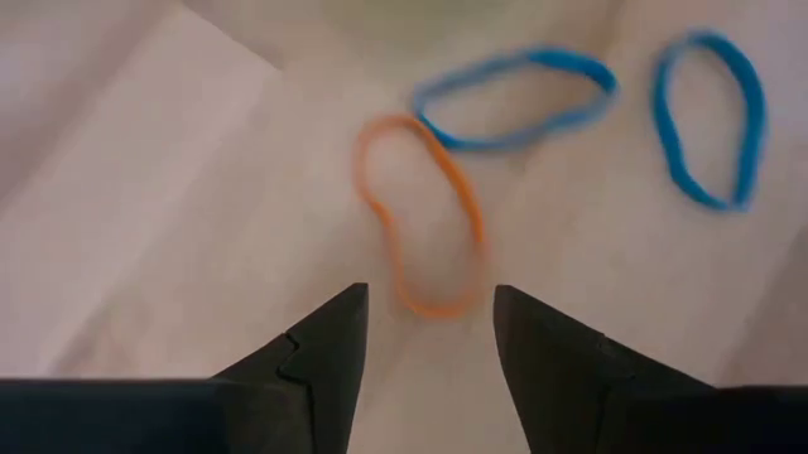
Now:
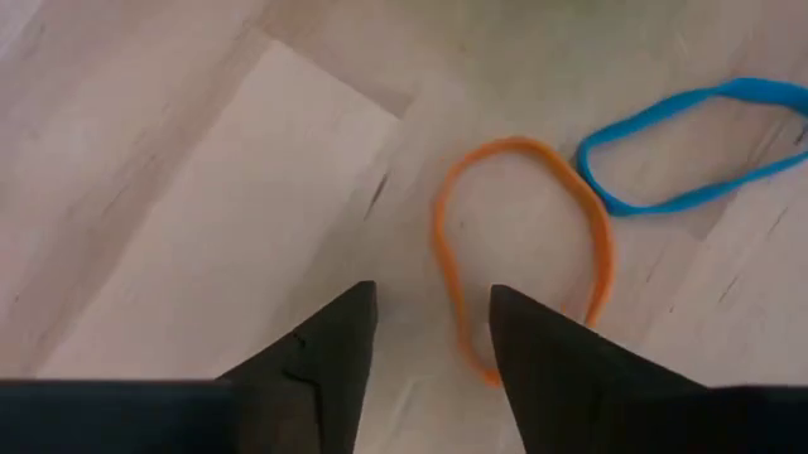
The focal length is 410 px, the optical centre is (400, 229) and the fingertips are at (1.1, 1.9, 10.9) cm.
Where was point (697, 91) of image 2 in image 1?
[510, 60]
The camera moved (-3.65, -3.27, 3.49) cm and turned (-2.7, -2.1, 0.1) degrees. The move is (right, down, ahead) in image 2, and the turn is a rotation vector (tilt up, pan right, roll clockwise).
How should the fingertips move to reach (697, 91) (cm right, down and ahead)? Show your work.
Same point in image 1: (510, 60)
Lens distortion: small
Corrected for the turn = (510, 60) rotated by (2.7, 2.1, -0.1) degrees = (528, 35)
Disparity in x = 528 − 697 = -169 px
Pixels from centre = 528 − 400 = 128 px
Depth = (focal length × move right − pixels from centre × move ahead) ÷ disparity = (410 × (-3.65) − 128 × 3.49) ÷ (-169) = (-1496.5 − 446.72) ÷ (-169) = -1943.22 ÷ (-169) = 11.5 cm
Right of the camera = (x − centre x) × depth ÷ focal length = (697 − 400) × 11.5 ÷ 410 = 8.3 cm
Down from the camera = (y − centre y) × depth ÷ focal length = (91 − 229) × 11.5 ÷ 410 = -3.9 cm
Offset = (right, down, depth) − fingertips = (8.3, -3.9, 11.5) − (1.1, 1.9, 10.9) = (7.2, -5.8, 0.6) cm
Between the fingers? no
